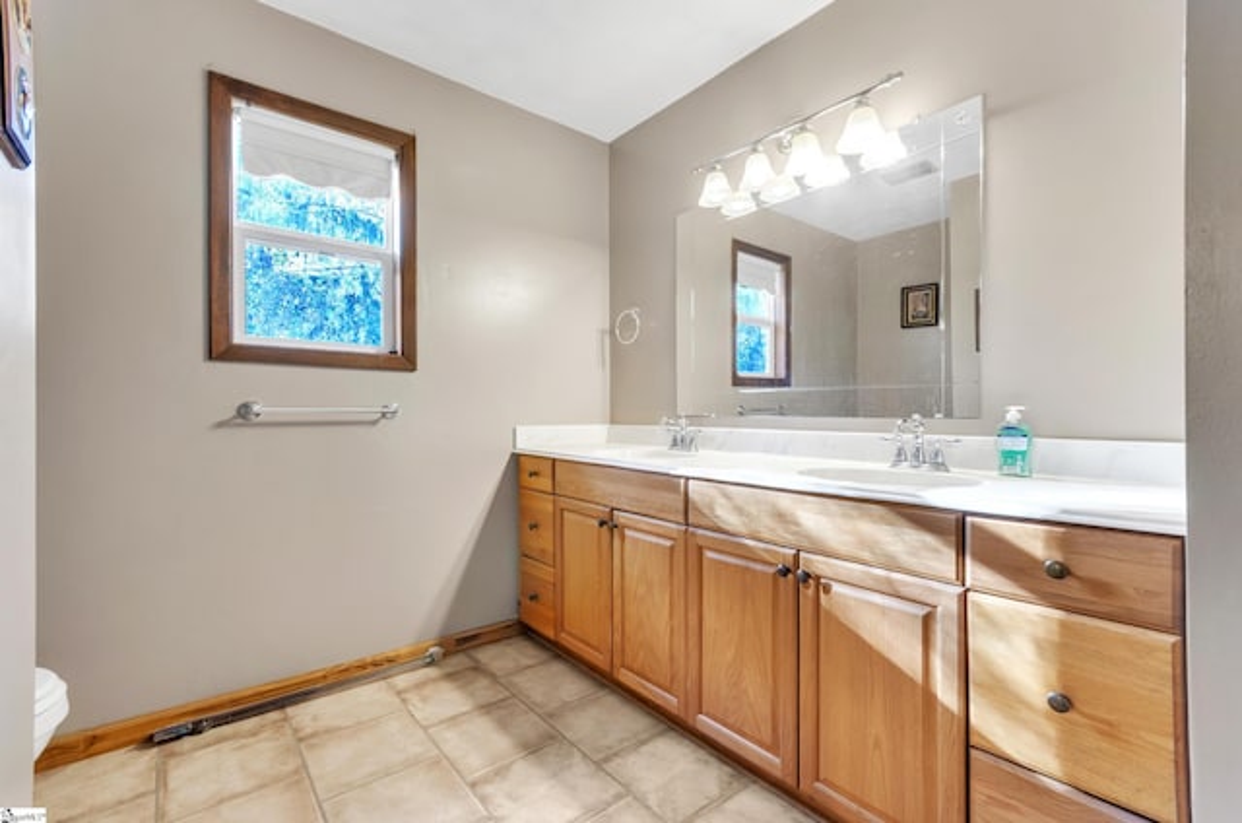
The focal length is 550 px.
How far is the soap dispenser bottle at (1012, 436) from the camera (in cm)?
138.5
